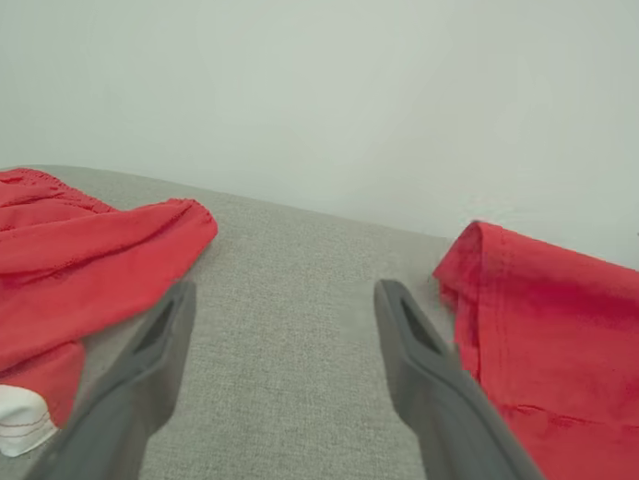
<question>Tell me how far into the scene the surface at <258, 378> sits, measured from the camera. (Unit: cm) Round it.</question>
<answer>around 24 cm</answer>
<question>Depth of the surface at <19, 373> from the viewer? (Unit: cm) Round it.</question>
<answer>around 18 cm</answer>
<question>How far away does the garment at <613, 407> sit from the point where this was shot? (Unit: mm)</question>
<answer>around 281 mm</answer>
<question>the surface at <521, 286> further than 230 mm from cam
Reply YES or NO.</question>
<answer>YES</answer>
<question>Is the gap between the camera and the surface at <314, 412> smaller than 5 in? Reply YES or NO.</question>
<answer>NO</answer>
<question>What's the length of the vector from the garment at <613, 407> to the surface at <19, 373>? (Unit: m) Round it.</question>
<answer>around 0.33 m</answer>
